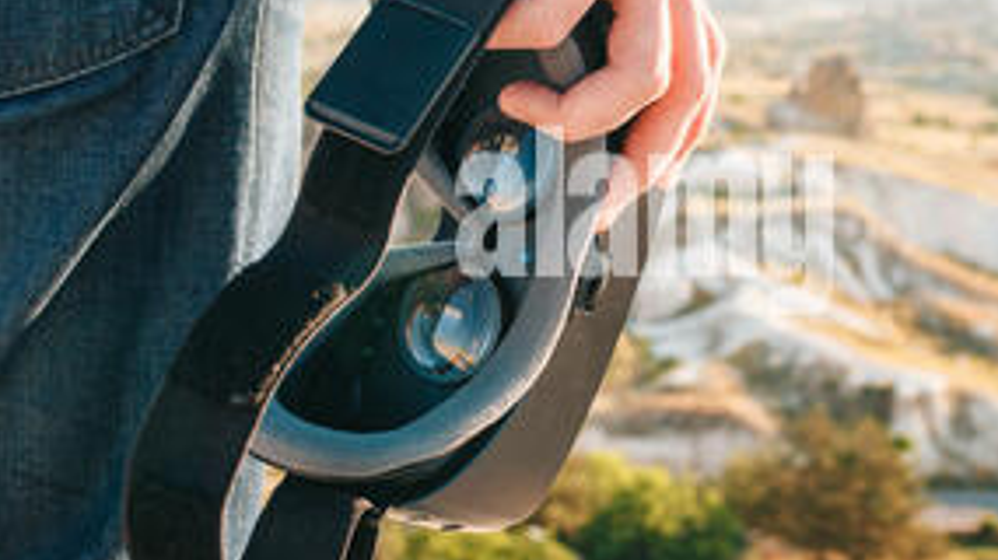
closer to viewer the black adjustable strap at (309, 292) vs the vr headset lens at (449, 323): The black adjustable strap.
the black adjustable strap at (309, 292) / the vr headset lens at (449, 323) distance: 100mm.
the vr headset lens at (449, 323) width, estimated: 38mm.
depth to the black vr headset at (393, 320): 711mm.
